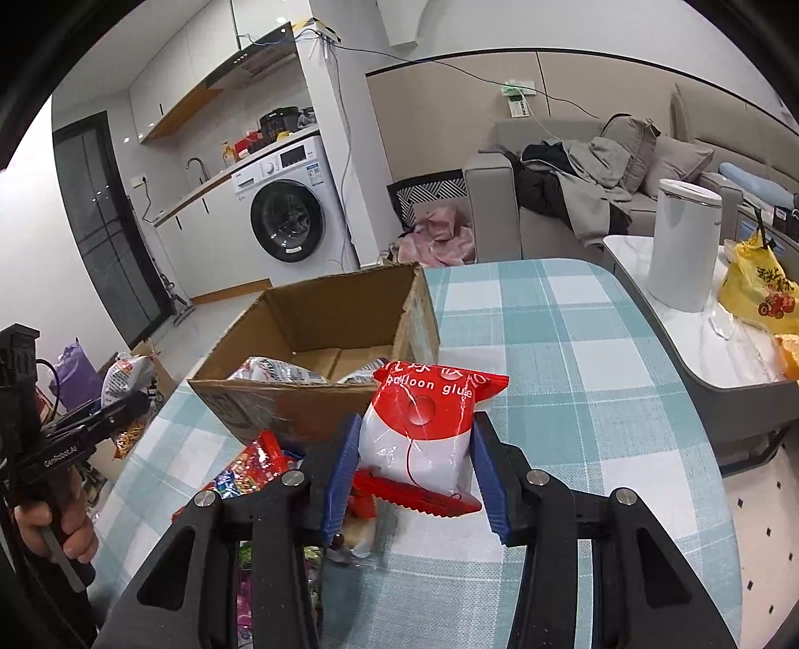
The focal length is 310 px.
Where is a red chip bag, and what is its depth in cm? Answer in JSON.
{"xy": [417, 420], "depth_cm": 11.0}
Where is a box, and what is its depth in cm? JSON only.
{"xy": [331, 325], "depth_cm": 37.3}
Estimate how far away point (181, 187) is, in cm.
219.8
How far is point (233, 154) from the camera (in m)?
1.92
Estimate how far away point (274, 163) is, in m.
1.57
